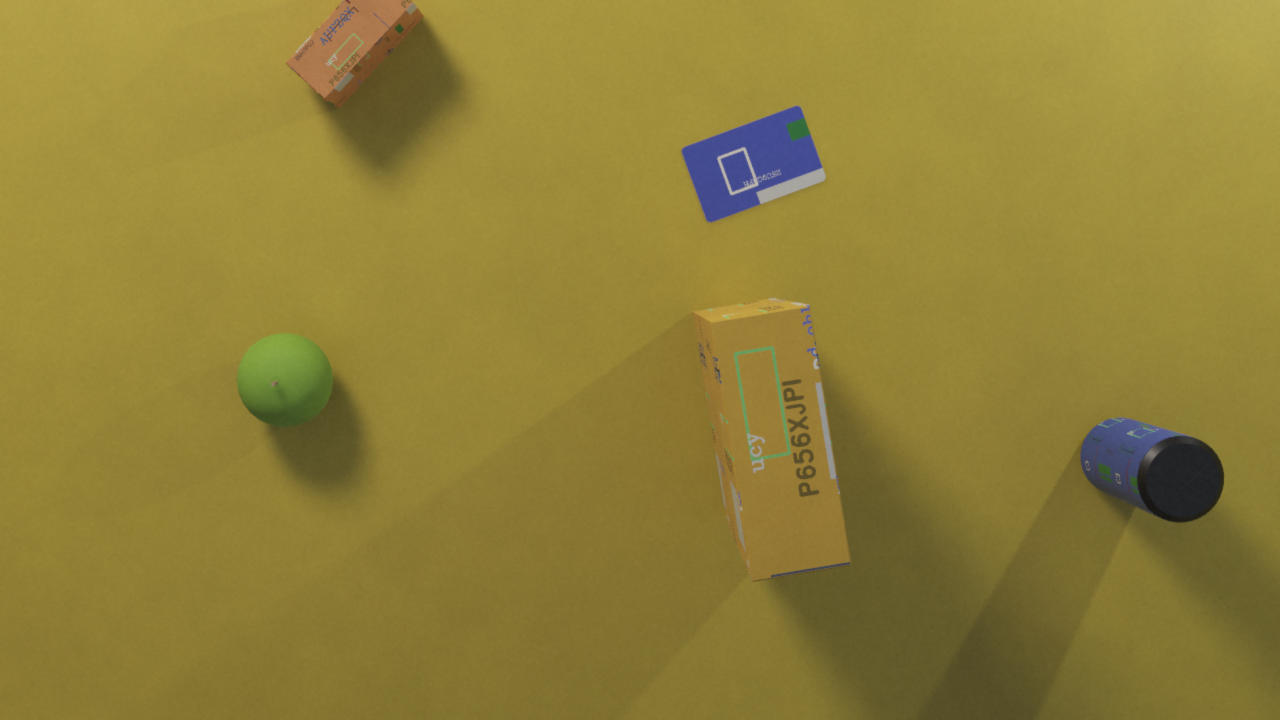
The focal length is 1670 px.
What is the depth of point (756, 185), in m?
1.13
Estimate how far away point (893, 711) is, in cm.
115.3
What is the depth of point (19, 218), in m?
1.13
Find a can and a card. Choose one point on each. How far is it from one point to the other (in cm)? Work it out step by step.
Can: at (1153, 469), depth ~ 101.1 cm
Card: at (753, 164), depth ~ 113.1 cm
Gap in the image plane ~ 30.7 cm
Depth gap = 113.1 - 101.1 = 12.0 cm
Distance = sqrt(gap in the image plane**2 + depth gap**2) = sqrt(30.7**2 + 12.0**2) = 33.0 cm
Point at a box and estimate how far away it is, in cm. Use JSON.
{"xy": [772, 437], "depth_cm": 92.1}
